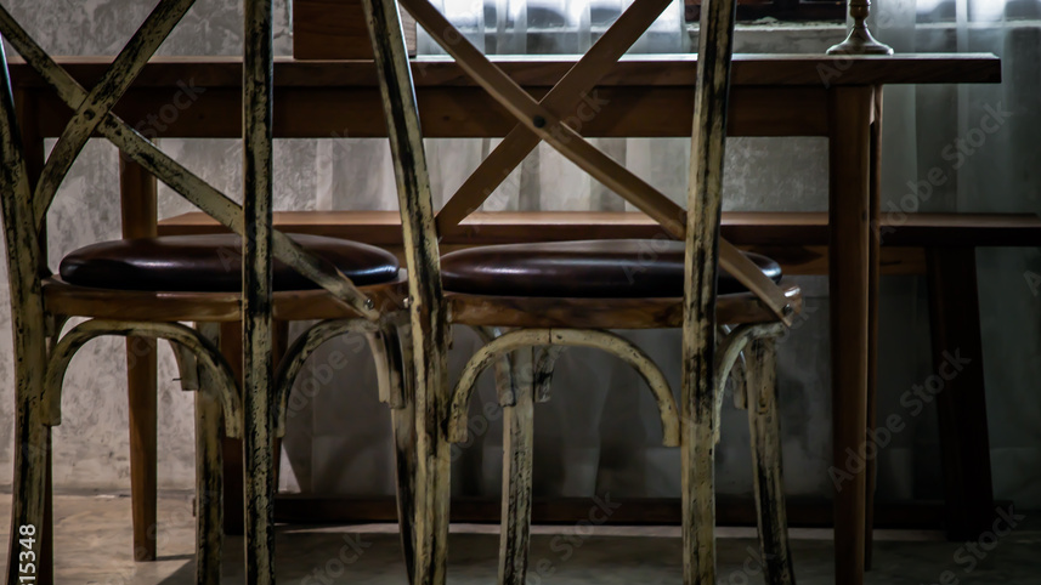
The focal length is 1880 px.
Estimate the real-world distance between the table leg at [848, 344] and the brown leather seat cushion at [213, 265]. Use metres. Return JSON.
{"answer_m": 0.78}
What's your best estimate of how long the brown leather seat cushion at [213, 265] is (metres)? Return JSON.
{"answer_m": 0.41}
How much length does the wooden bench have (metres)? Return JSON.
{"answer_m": 1.28}
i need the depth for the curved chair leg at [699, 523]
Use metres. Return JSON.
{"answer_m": 2.09}
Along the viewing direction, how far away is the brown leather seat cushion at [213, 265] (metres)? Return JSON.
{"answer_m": 2.26}
